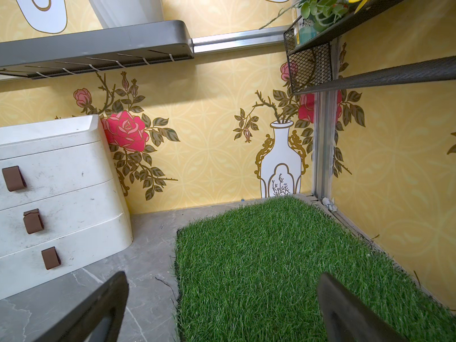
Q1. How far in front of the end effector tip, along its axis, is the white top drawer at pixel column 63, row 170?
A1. Approximately 0.260 m

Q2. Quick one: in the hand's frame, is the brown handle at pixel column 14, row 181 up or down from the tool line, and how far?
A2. Down: 0.070 m

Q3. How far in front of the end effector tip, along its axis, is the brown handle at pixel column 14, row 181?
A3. Approximately 0.219 m

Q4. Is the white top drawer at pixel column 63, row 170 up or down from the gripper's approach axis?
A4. Down

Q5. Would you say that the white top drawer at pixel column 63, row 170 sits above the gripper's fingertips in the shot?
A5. Yep

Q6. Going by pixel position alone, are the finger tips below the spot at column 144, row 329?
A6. Nope

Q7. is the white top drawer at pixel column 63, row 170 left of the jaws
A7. Yep

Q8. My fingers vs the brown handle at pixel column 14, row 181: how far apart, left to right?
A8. Left: 0.349 m

